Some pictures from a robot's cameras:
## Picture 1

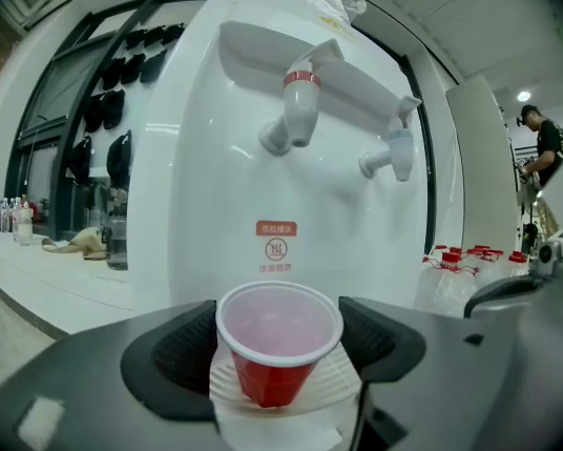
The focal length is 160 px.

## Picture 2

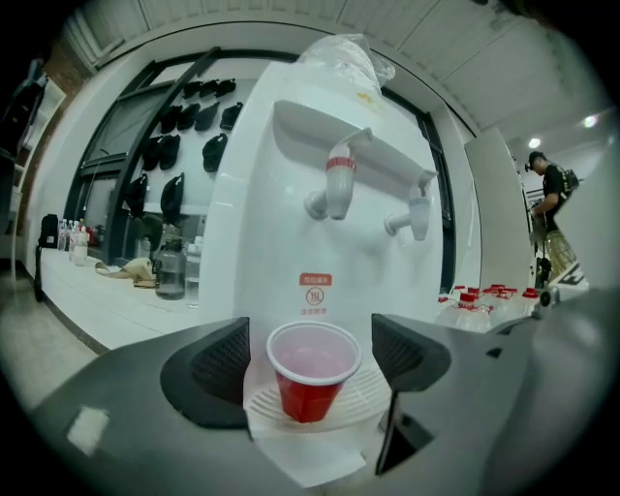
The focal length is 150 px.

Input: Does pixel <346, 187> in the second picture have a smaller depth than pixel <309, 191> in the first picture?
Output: Yes
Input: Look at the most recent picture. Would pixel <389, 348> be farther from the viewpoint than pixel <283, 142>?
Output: No
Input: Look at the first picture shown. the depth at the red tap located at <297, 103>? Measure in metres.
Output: 0.077
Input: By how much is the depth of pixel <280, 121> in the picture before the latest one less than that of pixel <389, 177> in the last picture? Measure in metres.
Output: 0.087
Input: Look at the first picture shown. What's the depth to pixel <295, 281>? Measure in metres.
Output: 0.139
